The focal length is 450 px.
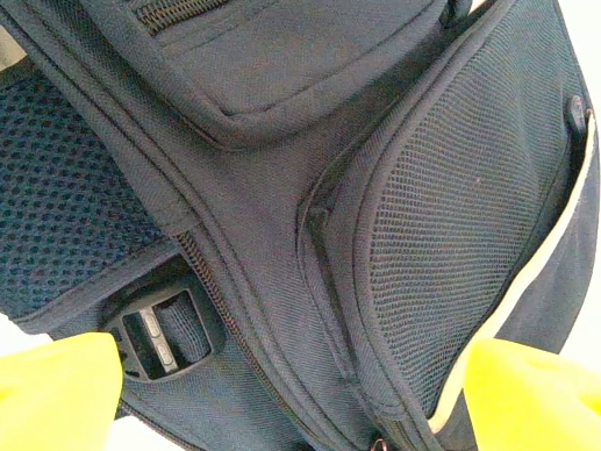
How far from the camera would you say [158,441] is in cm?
19.9

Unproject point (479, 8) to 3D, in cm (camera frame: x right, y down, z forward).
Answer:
(7.9, -9.6, 20.0)

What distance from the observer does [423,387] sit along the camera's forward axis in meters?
0.171

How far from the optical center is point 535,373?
0.248 feet

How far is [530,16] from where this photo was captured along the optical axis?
21.6 cm

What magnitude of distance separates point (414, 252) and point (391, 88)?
6.4 cm

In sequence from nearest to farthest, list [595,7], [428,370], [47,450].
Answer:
[47,450], [428,370], [595,7]

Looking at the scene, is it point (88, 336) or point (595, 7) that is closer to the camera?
point (88, 336)

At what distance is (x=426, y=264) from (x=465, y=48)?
9.0 centimetres

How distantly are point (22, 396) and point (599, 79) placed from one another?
69.9 cm

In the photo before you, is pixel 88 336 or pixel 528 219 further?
pixel 528 219

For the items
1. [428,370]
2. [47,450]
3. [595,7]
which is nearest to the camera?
[47,450]

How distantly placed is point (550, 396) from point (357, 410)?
118 mm

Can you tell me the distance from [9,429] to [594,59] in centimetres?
67.2

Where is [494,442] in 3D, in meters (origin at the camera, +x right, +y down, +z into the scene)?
(0.036, 0.040, 0.084)

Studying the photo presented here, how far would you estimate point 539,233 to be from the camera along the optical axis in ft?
0.736

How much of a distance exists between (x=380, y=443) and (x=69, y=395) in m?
0.146

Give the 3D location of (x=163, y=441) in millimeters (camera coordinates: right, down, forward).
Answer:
(-62, 97, 201)

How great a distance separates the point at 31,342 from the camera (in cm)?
16.3

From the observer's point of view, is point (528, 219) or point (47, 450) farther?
point (528, 219)

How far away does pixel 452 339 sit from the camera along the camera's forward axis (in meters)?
0.183

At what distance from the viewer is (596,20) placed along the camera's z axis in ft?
1.627

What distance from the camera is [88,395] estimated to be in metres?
0.081
